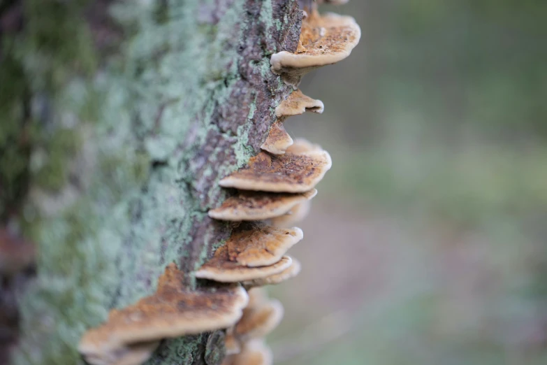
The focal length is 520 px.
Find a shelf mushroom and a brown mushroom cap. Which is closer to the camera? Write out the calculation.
Shelf mushroom: pixel (281, 173), depth ≈ 17.1 cm
Brown mushroom cap: pixel (166, 315), depth ≈ 14.2 cm
Comparison: 14.2 < 17.1
Closer: brown mushroom cap
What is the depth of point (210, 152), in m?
0.162
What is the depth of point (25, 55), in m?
0.142
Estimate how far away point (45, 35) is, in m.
0.140
